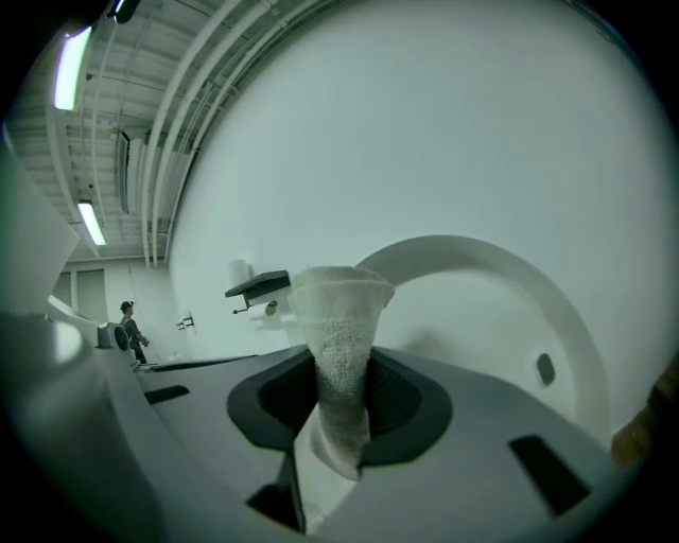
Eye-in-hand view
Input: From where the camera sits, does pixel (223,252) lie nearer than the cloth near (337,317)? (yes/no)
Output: no
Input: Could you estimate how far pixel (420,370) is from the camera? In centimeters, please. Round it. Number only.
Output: 6
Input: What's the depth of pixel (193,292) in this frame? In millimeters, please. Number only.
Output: 1092
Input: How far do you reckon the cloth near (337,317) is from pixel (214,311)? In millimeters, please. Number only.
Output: 1123
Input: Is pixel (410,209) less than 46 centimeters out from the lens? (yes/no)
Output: yes
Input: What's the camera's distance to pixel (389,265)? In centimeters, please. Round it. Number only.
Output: 19
